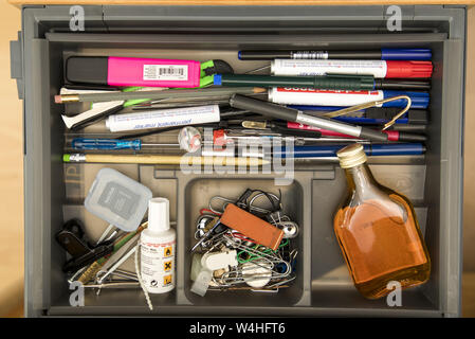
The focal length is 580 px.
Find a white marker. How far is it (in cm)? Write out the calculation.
Pixel: (164, 118)
Edges: (106, 124), (218, 112)
Size in the image = √((218 - 106)² + (124 - 112)²) = 113 px
Actual size ≈ 9.3 cm
Depth = focal length × actual size / size in the image = 580 × 9.3 / 113 = 47.7 cm
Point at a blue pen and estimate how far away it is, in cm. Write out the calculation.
Pixel: (367, 149)
Edges: (273, 153), (424, 148)
Size in the image = √((424 - 273)² + (153 - 148)²) = 151 px
Actual size ≈ 12.6 cm
Depth = focal length × actual size / size in the image = 580 × 12.6 / 151 = 48.4 cm
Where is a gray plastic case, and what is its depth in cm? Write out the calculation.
Pixel: (196, 190)
Edges: (24, 142), (459, 167)
Size in the image = √((459 - 24)² + (167 - 142)²) = 436 px
Actual size ≈ 35.0 cm
Depth = focal length × actual size / size in the image = 580 × 35.0 / 436 = 46.6 cm
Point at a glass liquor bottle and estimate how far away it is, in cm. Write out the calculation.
Pixel: (378, 231)
Edges: (347, 146), (401, 287)
Size in the image = √((401 - 347)² + (287 - 146)²) = 151 px
Actual size ≈ 12.3 cm
Depth = focal length × actual size / size in the image = 580 × 12.3 / 151 = 47.2 cm
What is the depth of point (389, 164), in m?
0.49
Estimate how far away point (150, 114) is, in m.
0.48
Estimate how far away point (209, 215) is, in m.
0.50
